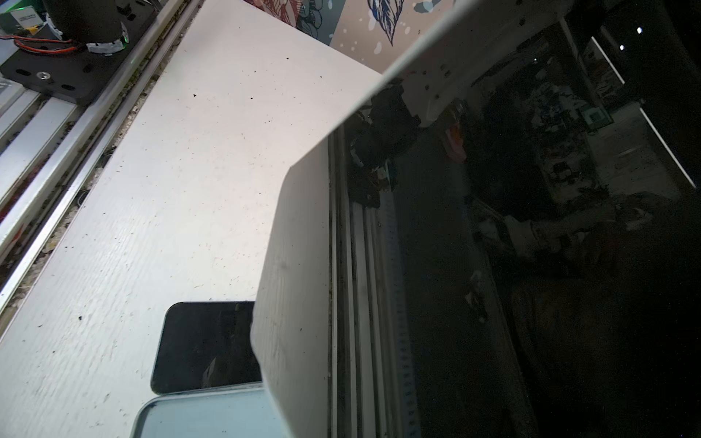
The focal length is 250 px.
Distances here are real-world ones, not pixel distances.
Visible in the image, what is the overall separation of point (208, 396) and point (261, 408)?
49mm

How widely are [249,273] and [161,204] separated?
0.390 feet

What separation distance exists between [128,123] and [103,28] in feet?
0.362

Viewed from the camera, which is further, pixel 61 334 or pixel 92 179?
pixel 92 179

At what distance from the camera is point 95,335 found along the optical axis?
208 millimetres

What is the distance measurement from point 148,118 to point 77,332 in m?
0.228

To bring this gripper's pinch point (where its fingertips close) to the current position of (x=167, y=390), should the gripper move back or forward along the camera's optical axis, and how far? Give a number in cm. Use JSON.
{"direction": "forward", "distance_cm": 11.4}

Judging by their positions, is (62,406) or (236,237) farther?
(236,237)

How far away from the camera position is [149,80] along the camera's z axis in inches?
12.94

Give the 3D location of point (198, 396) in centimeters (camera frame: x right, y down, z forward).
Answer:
(-13.5, 15.1, 21.9)

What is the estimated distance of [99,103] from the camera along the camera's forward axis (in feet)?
0.940

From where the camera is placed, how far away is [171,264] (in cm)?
25.2

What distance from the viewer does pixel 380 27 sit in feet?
1.906

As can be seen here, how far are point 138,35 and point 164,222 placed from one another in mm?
269

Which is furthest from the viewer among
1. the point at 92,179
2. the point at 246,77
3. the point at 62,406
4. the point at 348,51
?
the point at 348,51

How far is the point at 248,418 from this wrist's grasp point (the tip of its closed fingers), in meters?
0.206

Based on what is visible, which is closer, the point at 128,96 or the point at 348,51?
the point at 128,96

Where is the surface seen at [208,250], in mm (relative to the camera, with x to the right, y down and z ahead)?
(-156, 36, 273)

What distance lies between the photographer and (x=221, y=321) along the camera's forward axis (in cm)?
24.5

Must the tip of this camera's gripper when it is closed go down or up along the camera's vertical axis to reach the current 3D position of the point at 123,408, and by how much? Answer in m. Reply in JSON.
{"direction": "down", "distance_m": 0.095}

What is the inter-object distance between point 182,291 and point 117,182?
0.132m

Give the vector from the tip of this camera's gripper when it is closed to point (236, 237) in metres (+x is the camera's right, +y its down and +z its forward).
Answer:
(-0.133, -0.026, 0.197)

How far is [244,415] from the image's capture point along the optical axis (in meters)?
0.228

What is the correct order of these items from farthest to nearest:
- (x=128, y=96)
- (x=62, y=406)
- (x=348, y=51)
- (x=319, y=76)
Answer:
(x=348, y=51) > (x=319, y=76) > (x=128, y=96) > (x=62, y=406)

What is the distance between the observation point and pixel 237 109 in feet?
1.207

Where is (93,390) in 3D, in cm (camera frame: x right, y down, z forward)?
(-20.3, 13.1, 19.5)

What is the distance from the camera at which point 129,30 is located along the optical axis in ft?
1.096
